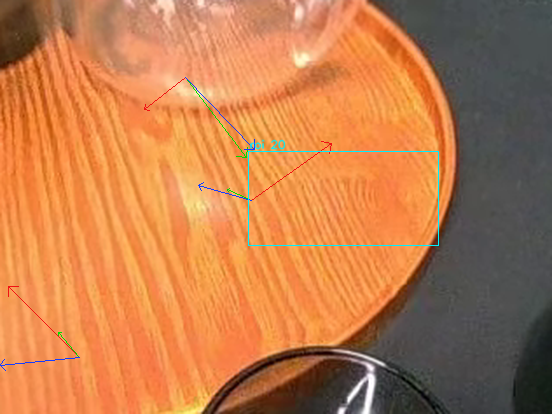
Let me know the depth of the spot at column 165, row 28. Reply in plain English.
314 mm, roughly.
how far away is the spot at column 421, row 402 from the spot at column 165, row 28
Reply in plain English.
I'd say 209 mm.
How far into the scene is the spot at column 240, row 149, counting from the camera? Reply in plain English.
328 mm or so.
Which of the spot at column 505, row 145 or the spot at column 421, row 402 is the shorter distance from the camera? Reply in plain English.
Looks like the spot at column 421, row 402.
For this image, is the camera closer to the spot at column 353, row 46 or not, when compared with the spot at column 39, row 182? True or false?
False.
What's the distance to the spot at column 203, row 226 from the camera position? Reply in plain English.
I'd say 293 mm.
